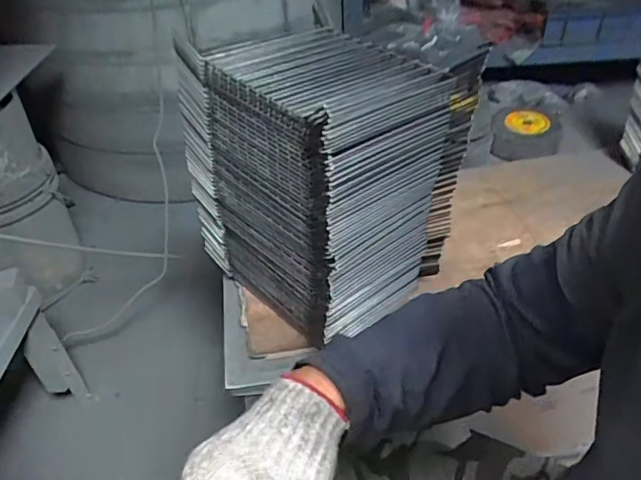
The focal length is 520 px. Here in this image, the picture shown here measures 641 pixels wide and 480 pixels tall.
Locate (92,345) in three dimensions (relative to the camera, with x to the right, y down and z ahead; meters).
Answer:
(-0.513, 0.237, 1.180)

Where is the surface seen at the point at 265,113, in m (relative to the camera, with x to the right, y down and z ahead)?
(-0.059, -0.135, 0.560)

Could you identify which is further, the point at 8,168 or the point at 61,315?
the point at 61,315

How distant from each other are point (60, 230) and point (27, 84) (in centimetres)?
47.5

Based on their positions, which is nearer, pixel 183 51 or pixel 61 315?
pixel 183 51

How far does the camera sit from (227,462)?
328 millimetres

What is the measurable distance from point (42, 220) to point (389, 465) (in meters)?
1.156

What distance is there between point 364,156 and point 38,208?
3.568 ft

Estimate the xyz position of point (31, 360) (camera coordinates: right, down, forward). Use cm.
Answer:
(-58.6, 24.4, 106.3)

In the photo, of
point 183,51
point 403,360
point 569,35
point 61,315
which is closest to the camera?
point 403,360

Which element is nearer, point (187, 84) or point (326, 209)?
point (326, 209)

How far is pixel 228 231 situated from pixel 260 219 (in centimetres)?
10.0

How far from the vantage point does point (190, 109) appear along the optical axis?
644 mm

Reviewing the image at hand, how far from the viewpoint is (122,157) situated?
169.7cm

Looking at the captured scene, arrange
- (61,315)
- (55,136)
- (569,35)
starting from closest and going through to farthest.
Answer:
(61,315) < (55,136) < (569,35)

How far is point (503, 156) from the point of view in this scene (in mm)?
1083

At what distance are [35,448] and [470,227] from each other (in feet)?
3.309

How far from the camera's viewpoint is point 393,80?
0.593 meters

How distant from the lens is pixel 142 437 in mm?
1197

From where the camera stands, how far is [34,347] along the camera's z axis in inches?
41.28

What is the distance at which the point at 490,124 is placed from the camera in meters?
1.104

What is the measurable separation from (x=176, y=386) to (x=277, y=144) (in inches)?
34.35

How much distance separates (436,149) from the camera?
0.617 meters
